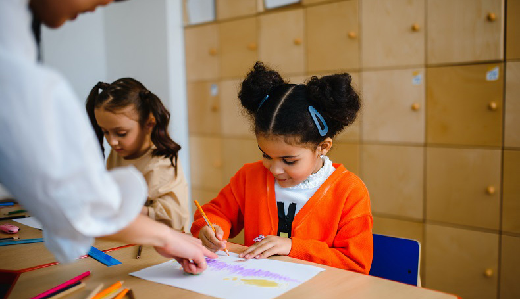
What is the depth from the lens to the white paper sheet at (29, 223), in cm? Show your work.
Opposite edges: (13, 219), (42, 229)
Actual span parallel to the image plane ≈ 10.7 cm
Span in the image = √((42 - 13)² + (229 - 219)²) = 31 px
Focal length ≈ 460 px
Distance = focal length × actual span / span in the image = 460 × 10.7 / 31 = 158.8 cm
